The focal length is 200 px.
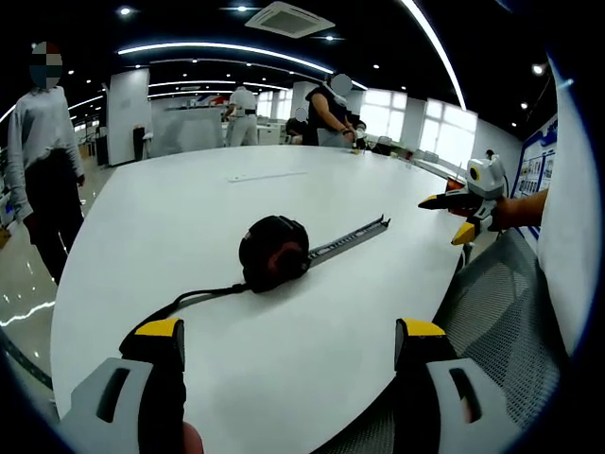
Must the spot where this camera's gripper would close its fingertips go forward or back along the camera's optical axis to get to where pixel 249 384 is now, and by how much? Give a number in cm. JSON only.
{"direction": "forward", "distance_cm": 2.8}

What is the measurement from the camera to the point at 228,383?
0.140m

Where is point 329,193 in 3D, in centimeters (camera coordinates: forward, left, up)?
(58.1, -9.1, 10.9)

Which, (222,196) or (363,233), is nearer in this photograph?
(363,233)

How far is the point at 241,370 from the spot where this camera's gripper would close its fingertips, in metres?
0.108

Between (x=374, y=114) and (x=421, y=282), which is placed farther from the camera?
(x=374, y=114)

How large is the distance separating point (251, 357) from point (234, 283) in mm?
106

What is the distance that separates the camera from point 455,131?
12.066 feet

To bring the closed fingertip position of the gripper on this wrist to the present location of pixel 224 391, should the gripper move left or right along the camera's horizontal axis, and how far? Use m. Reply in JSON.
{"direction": "left", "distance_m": 0.073}

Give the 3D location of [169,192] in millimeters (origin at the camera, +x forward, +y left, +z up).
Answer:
(468, 360, 105)

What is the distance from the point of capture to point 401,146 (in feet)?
15.514

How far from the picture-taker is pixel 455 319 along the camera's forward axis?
0.701 feet

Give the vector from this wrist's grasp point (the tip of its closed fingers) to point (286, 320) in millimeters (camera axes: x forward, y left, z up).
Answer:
(102, 17, -47)

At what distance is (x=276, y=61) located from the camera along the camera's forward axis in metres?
3.938

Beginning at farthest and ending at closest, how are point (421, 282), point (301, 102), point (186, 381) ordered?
point (301, 102)
point (421, 282)
point (186, 381)

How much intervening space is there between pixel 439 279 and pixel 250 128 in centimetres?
282.8

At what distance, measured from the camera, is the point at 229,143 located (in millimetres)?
2517

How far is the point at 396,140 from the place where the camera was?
16.597 ft

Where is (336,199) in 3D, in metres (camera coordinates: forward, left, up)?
(0.553, -0.106, 0.087)

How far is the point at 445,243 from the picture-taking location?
1.379 feet

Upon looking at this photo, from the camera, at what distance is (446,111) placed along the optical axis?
3.647 m

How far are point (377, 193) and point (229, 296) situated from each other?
610 mm

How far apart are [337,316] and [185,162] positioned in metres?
0.870

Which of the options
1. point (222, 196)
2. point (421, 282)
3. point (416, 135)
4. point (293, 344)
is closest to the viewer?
point (293, 344)

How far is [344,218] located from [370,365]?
1.088 ft

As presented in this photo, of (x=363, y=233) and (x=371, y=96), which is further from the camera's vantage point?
(x=371, y=96)

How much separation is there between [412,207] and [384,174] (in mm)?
434
